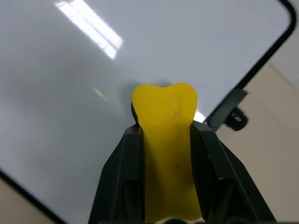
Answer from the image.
Checking: how far is the eraser @ 164,140 from my camera right now? [metres] Digits only.
0.091
Relative to pixel 102,189, how far back does pixel 169,110 sit? [metres] Digits only.
0.035
Report the depth value at pixel 143,55. [metres] Digits only.
0.121
